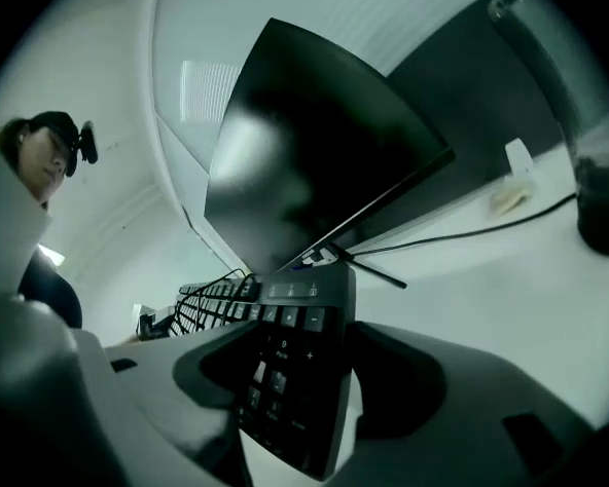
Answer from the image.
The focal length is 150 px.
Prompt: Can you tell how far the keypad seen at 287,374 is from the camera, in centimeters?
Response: Roughly 8.4 centimeters.

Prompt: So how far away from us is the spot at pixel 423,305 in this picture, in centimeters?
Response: Roughly 15.9 centimeters.

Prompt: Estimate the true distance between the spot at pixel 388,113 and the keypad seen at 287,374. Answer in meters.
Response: Roughly 0.275 meters.

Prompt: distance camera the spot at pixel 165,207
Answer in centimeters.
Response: Roughly 242.7 centimeters.

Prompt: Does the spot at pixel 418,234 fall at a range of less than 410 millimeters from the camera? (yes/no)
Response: Yes.

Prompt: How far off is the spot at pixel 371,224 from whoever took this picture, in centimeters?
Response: Roughly 36.3 centimeters.

